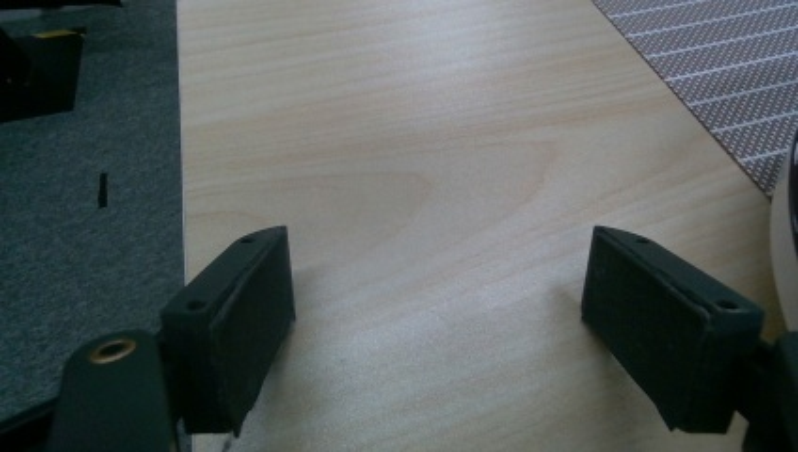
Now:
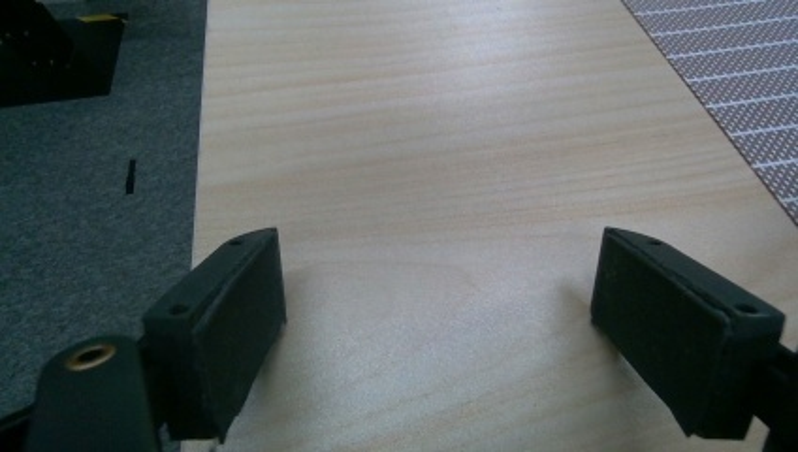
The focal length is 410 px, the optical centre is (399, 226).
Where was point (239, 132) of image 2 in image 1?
[214, 83]
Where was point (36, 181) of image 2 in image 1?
[2, 202]
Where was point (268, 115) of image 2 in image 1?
[239, 68]
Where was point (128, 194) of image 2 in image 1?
[102, 208]
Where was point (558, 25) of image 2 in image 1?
out of view
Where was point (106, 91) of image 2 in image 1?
[69, 106]
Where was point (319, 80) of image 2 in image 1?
[283, 36]
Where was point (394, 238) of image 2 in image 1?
[358, 156]
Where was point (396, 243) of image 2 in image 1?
[360, 160]
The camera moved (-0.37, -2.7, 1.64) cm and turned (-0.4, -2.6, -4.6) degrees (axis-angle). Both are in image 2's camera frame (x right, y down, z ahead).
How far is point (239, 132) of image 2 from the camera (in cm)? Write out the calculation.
Match in image 1: (214, 83)
Lens distortion: small
With the camera's turn undone = (214, 83) rotated by (0.4, 2.6, 4.6) degrees = (247, 69)
Shift in y = 69 - 132 = -63 px
Pixels from centre = 69 - 226 = -157 px
Depth = (focal length * move down - pixels from centre * move ahead) / shift = (410 * (-2.7) - (-157) * 1.64) / (-63) = (-1107 - (-257.48)) / (-63) = -849.52 / (-63) = 13.5 cm
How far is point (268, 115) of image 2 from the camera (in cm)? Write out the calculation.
Match in image 1: (239, 68)
Lens distortion: small
With the camera's turn undone = (239, 68) rotated by (0.4, 2.6, 4.6) degrees = (273, 56)
Shift in y = 56 - 115 = -59 px
Pixels from centre = 56 - 226 = -170 px
Depth = (focal length * move down - pixels from centre * move ahead) / shift = (410 * (-2.7) - (-170) * 1.64) / (-59) = (-1107 - (-278.8)) / (-59) = -828.2 / (-59) = 14.0 cm
